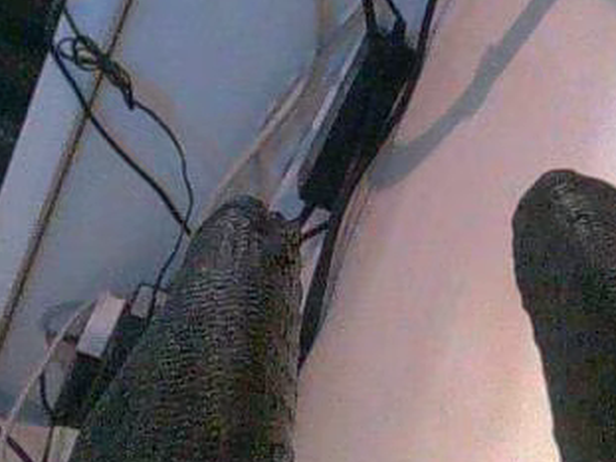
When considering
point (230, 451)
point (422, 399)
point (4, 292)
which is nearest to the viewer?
point (230, 451)

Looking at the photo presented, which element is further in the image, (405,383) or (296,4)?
(296,4)

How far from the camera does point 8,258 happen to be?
2.212 ft

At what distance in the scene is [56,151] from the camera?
2.027 feet

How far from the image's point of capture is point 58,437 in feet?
2.00

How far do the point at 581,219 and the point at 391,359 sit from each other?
278 mm

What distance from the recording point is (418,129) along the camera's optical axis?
463mm

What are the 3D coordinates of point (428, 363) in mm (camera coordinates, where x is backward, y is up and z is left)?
(-316, -52, -48)

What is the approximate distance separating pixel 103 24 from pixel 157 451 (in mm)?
544

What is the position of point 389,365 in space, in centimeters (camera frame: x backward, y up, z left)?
(-35.7, -6.0, -3.7)

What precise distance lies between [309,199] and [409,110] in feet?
0.37

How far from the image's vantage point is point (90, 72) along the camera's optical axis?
579 millimetres

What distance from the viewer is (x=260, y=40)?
57.2 cm

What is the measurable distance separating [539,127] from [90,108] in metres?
0.39

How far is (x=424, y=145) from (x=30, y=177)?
0.34m

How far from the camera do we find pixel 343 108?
0.55 metres

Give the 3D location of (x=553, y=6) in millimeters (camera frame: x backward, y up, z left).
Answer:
(-345, 100, -110)

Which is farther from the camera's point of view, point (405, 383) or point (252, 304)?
point (405, 383)

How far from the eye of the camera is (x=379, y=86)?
21.09 inches

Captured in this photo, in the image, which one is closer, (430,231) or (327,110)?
(430,231)

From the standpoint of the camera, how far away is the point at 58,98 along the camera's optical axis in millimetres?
594

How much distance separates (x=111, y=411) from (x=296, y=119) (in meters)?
0.54

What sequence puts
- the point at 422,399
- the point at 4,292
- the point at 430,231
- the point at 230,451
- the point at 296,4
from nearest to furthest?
the point at 230,451, the point at 422,399, the point at 430,231, the point at 296,4, the point at 4,292
